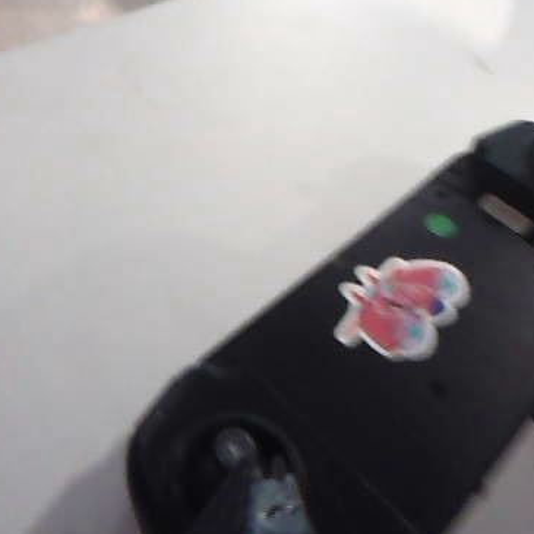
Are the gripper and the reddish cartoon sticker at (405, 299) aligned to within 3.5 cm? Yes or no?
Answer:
No
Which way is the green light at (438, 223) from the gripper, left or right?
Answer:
Right.
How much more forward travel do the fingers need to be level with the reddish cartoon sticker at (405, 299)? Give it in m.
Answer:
Around 0.118 m forward.
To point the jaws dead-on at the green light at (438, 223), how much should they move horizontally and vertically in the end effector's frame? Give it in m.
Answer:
Go 0.051 m right and 0.043 m down.
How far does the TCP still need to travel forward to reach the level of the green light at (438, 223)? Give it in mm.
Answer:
Looks like 152 mm.
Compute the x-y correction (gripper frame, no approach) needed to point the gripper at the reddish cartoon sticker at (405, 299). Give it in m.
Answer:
Go 0.036 m right and 0.054 m down.
